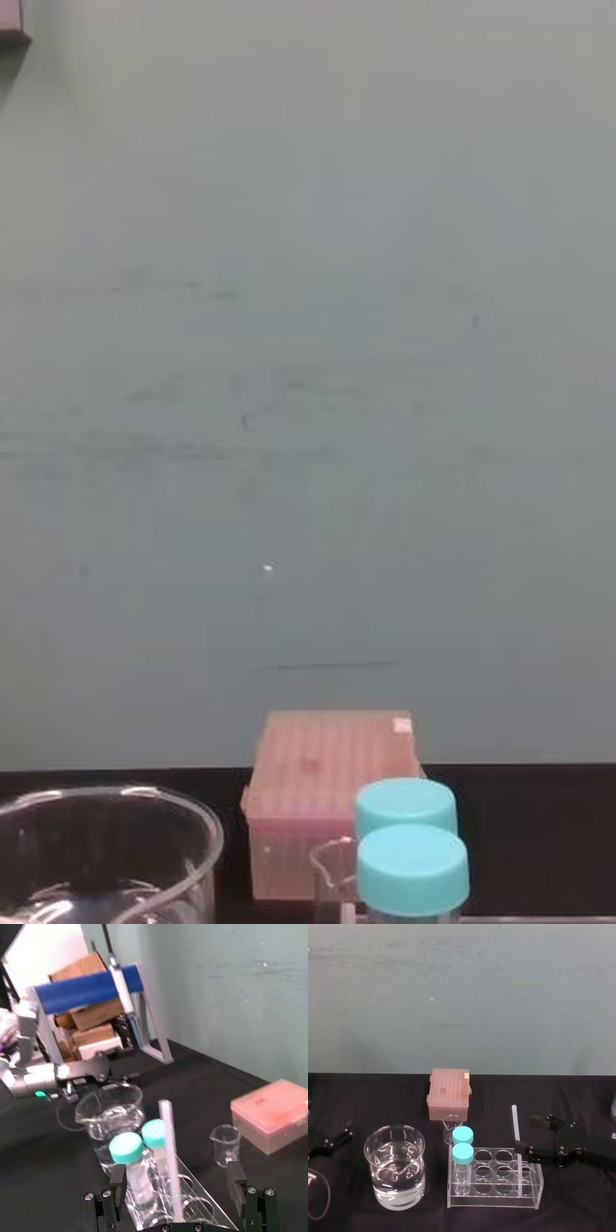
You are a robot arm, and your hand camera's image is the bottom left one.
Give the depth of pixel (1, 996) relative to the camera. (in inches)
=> About 45.9 inches from the camera.
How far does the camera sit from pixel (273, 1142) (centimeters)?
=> Roughly 35.3 centimeters from the viewpoint.
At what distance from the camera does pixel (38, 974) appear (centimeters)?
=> 237.5 centimeters from the camera.
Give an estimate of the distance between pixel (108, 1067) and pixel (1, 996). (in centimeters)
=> Looks like 98.6 centimeters.
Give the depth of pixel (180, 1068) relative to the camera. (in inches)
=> Pixel (180, 1068) sits about 27.1 inches away.
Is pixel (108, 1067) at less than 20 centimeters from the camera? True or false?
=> false
